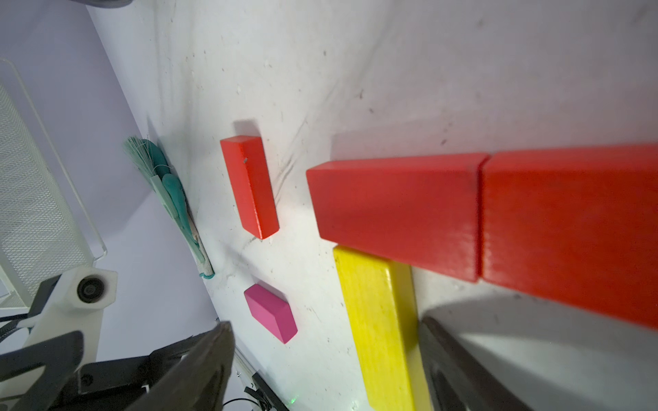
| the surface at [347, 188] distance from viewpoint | 80 mm. |
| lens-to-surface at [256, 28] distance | 107 mm. |
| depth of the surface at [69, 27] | 391 mm. |
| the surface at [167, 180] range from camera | 323 mm. |
